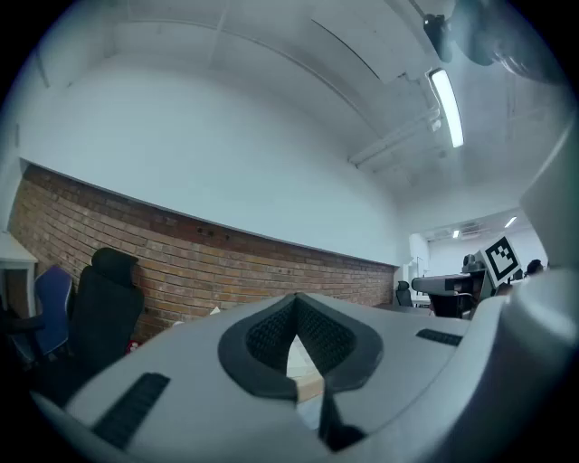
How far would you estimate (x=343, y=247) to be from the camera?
1351 mm

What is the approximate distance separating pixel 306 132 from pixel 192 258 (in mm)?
1677

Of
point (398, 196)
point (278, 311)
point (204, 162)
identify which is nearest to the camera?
point (278, 311)

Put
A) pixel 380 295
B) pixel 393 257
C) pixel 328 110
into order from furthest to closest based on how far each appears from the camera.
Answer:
pixel 393 257 > pixel 380 295 > pixel 328 110

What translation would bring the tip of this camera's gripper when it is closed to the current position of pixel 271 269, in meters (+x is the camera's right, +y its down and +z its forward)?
(-0.158, 0.261, 0.940)

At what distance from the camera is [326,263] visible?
54.00 inches

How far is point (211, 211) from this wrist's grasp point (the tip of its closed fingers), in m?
0.826

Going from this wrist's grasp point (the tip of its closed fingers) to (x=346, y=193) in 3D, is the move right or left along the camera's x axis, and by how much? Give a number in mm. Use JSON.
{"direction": "right", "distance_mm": 663}

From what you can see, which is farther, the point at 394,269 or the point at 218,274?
the point at 394,269

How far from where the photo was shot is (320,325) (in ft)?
0.244

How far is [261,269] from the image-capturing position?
1.007 m

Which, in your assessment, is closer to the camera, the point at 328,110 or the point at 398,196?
the point at 328,110

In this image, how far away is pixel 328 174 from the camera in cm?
145.2

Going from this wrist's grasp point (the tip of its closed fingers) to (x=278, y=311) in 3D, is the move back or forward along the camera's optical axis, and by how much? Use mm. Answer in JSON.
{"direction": "back", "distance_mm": 29}

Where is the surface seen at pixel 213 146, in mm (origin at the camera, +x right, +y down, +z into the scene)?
(-548, -588, 816)

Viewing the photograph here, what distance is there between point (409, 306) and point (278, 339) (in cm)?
302.5

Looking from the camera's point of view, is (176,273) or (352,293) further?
(352,293)

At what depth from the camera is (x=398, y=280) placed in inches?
88.71

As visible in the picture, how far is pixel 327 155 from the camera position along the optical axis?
1.520 m

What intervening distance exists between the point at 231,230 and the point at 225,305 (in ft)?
1.731

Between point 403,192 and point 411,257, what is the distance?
149.2 centimetres

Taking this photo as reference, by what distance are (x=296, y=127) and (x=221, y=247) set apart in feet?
4.775

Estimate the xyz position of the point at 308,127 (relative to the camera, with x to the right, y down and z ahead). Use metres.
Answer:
(0.223, -1.269, 1.460)

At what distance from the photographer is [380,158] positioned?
198.0 cm

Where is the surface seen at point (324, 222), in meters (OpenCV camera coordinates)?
(0.313, -0.060, 1.260)

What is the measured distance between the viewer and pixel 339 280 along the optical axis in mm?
1441

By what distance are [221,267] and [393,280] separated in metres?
3.052
